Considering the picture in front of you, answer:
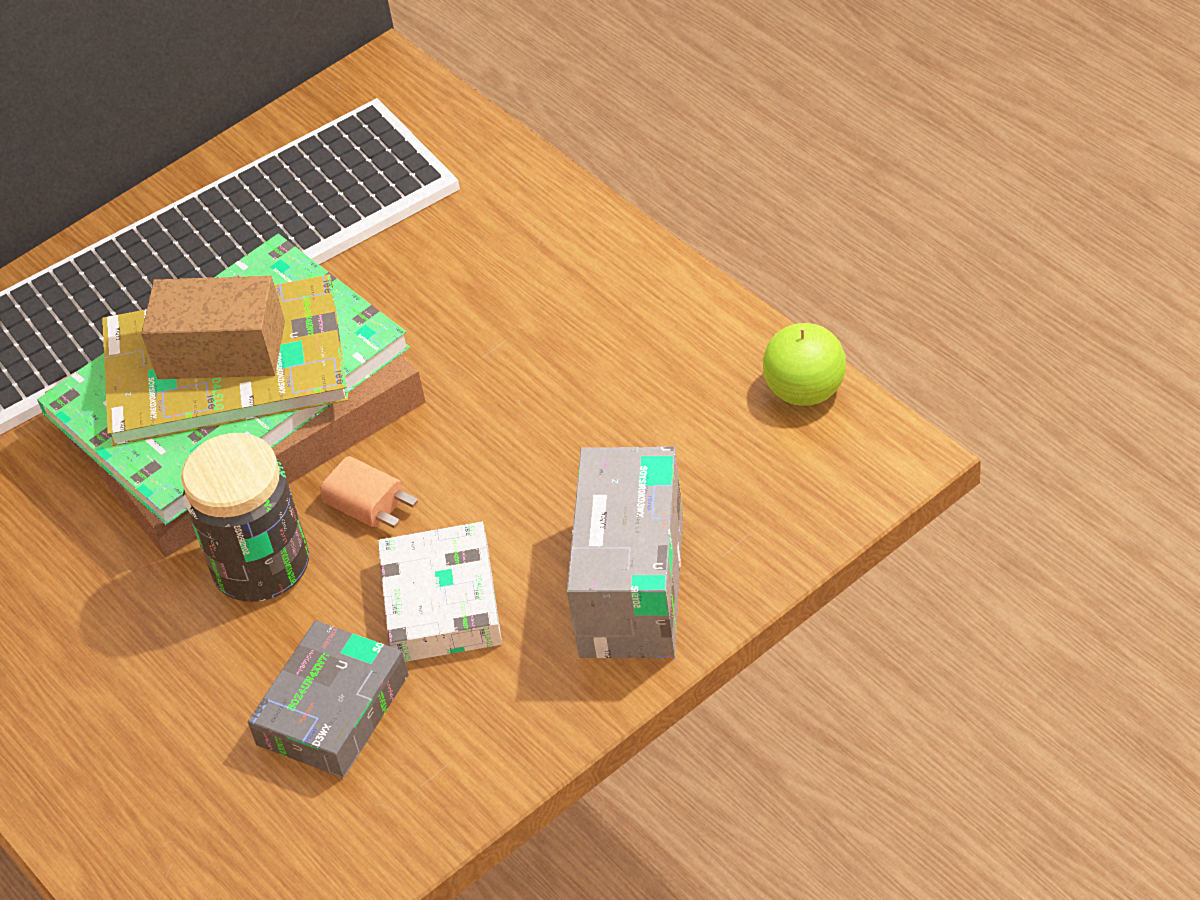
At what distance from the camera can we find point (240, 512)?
1.647m

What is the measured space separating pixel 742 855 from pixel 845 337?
657 mm

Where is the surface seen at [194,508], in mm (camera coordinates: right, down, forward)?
(-278, 40, 1662)

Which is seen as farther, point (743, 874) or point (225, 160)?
point (743, 874)

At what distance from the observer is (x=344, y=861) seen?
1.579 metres

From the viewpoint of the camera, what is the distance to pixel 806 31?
9.802ft

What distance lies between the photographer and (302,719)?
5.309 feet

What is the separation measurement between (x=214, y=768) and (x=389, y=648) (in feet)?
0.466

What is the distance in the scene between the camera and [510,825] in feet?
5.199

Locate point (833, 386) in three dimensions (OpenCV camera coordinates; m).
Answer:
(0.170, -0.046, 1.765)

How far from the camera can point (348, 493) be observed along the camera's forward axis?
175.0 cm

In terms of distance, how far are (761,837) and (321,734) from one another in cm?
75.0

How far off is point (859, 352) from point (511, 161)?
0.745m

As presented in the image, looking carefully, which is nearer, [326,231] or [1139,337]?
[326,231]

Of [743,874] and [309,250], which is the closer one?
[309,250]

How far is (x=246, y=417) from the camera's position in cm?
176.5

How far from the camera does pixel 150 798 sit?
1626mm

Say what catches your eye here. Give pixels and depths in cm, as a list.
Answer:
- jar (244, 517): 165.3 cm
